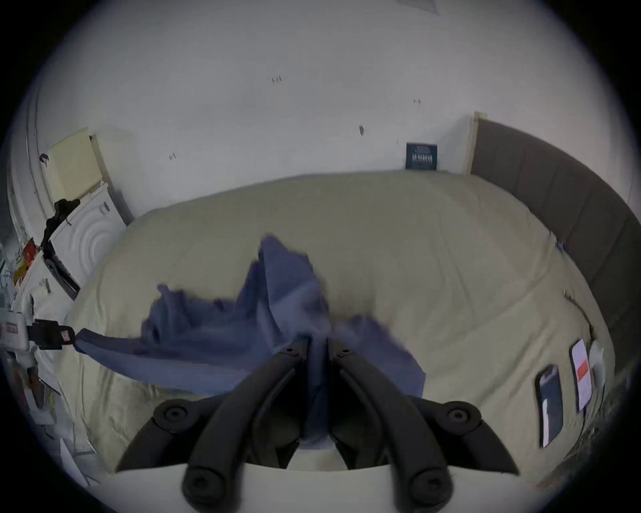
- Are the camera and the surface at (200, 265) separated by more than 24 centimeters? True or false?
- true
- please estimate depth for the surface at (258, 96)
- Somewhere near 60.0 centimeters.
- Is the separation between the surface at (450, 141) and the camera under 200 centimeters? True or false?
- true
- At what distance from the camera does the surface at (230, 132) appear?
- Around 70.0 centimeters.
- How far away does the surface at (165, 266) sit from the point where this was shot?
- About 42.3 centimeters from the camera.
